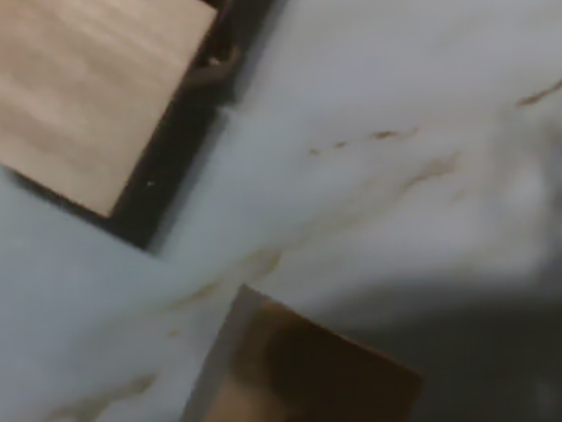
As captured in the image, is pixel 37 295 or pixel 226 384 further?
pixel 37 295

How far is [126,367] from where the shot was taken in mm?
322

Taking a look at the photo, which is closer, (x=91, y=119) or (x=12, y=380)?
(x=91, y=119)

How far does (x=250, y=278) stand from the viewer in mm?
330

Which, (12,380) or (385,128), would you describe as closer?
(12,380)

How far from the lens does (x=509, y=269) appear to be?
13.59 inches

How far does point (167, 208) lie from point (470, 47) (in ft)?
0.437

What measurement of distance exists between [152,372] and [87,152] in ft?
0.459

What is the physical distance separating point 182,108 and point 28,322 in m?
0.103

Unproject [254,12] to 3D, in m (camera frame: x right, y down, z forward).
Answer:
(-0.011, -0.077, 0.330)

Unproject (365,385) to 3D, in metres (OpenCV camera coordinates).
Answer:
(0.027, 0.057, 0.277)

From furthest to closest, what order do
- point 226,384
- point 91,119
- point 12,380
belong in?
point 12,380 → point 226,384 → point 91,119

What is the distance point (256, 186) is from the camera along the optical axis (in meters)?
0.330

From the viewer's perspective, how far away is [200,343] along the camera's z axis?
0.327 m

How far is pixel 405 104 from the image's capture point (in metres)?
0.339

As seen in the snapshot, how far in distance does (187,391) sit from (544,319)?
0.473ft

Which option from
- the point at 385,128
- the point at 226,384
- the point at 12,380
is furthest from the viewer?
the point at 385,128

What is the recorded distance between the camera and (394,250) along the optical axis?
1.111 ft

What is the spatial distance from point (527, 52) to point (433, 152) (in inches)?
2.07

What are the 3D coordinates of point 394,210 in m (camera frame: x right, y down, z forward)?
(0.044, 0.000, 0.339)

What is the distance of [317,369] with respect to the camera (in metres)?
0.275

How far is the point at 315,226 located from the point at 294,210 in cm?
1.0

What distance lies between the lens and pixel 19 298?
0.316 metres
